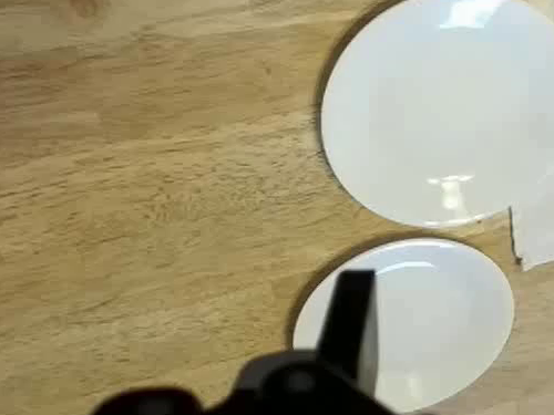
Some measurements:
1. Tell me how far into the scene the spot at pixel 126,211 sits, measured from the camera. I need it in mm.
544mm
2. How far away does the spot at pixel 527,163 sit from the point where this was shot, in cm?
54.8cm
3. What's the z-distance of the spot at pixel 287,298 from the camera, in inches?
23.5in
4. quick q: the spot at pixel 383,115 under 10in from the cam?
Nope
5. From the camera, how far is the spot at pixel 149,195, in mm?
540mm
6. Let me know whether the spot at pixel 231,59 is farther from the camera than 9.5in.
Yep
